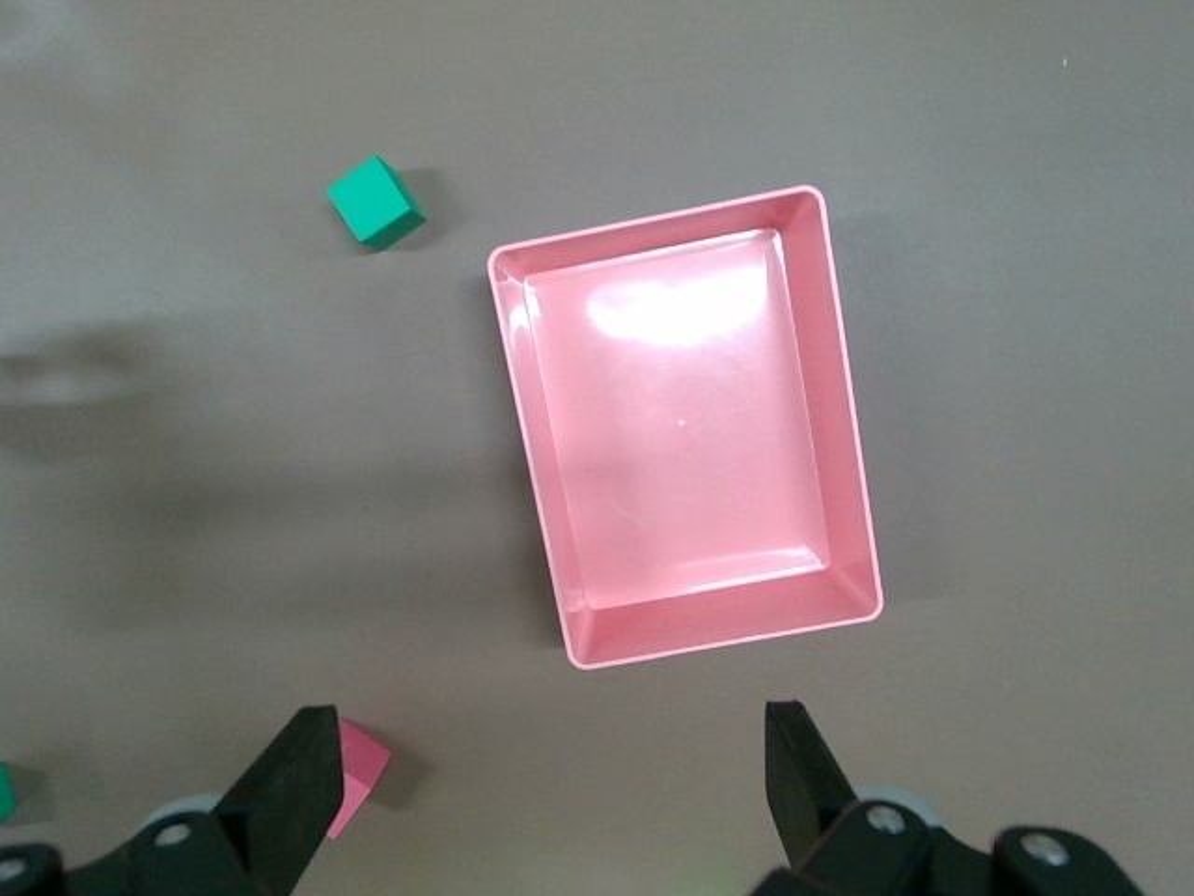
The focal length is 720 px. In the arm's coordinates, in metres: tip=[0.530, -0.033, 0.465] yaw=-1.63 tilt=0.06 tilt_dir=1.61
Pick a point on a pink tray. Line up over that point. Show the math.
Pink tray: at (849, 465)
Spot straight below the gripper: (613, 454)
Gap right in the picture ≈ 0.182 m
Gap up in the picture ≈ 0.000 m
Picture right, in the arm's axes = (cos(yaw), sin(yaw)) = (cos(-1.63), sin(-1.63)) = (-0.059, -0.998)
Picture up, in the arm's axes = (-sin(yaw), cos(yaw)) = (0.998, -0.059)
Move = gap right × picture right + gap up × picture up = 0.182 × (-0.059, -0.998) + 0.000 × (0.998, -0.059) = (-0.011, -0.182) m
Target = tip + move = (0.530, -0.033) + (-0.011, -0.182) = (0.519, -0.215) m
Length of the move = √((-0.011)² + (-0.182)²) = 0.182 m
Lined up before the move (within 0.02 m)? 0.182 ≥ 0.02, so no
